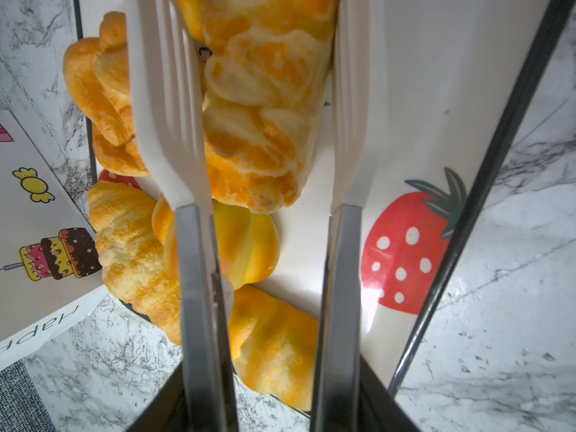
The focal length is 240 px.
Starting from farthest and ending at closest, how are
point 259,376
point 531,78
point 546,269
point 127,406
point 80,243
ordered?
1. point 127,406
2. point 80,243
3. point 259,376
4. point 546,269
5. point 531,78

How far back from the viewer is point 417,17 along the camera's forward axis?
109mm

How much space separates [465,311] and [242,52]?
16.7 centimetres

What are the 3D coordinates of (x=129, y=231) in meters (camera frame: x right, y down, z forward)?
(-0.114, 0.010, 0.168)

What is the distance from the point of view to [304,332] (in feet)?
0.52

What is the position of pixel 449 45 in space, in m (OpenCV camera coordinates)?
(0.071, -0.071, 0.108)

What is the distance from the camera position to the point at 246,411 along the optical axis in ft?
0.78

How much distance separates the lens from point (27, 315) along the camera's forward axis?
18.2 centimetres

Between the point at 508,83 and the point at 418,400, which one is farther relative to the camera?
the point at 418,400

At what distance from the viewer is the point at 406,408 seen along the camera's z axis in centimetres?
17.3

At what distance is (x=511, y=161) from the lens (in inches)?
4.56

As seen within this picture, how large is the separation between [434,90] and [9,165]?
357 millimetres

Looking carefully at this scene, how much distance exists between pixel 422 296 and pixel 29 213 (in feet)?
1.07

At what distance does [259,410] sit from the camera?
230 mm

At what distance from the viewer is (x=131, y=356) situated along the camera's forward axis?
290 millimetres

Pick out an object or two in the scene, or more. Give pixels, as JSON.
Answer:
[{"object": "long loaf", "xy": [258, 123]}]

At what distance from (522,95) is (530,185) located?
42 millimetres
